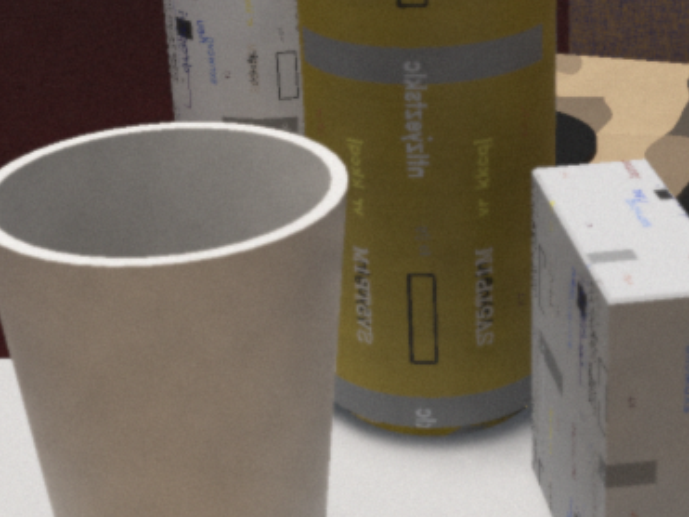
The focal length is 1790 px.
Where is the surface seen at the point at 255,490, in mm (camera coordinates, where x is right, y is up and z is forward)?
(-17, -45, 345)

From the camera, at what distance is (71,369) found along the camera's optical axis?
331 mm

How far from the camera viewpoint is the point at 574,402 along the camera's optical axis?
386 mm

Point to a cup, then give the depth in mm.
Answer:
(179,387), 328 mm

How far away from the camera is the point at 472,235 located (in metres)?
0.433

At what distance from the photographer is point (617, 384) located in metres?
0.354

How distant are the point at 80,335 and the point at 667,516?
128 mm

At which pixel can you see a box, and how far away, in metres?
(634, 395), 0.355 metres

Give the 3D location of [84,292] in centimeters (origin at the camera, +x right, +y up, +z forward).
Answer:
(-4.6, -0.6, 32.0)

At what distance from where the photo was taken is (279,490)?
350 mm

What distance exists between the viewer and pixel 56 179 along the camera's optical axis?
37.1 cm

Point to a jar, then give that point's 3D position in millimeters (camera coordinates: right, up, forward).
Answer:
(431,118), at (20, 33, 420)

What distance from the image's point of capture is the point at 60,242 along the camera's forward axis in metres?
0.374

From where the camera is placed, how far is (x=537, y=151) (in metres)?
0.437
